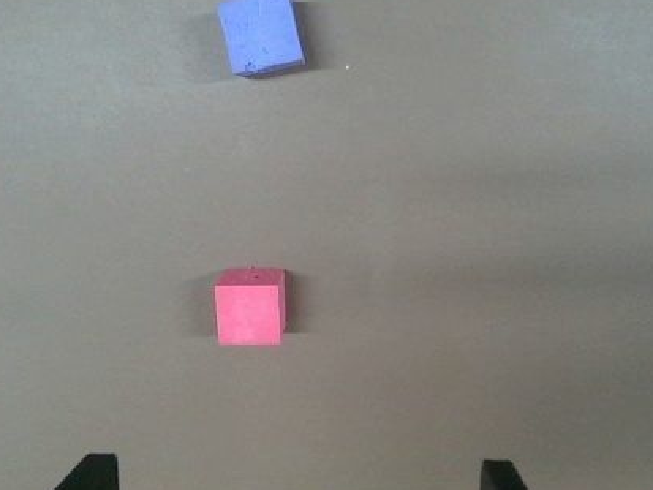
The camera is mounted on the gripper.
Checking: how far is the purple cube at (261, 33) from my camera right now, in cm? Approximately 52.3 centimetres
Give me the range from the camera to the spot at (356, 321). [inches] Approximately 25.1 inches
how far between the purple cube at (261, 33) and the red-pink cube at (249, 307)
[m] Approximately 0.243 metres
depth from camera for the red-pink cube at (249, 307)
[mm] Approximately 576 millimetres
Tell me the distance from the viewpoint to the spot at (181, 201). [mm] Approximately 614 millimetres
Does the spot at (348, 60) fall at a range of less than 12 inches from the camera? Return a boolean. False
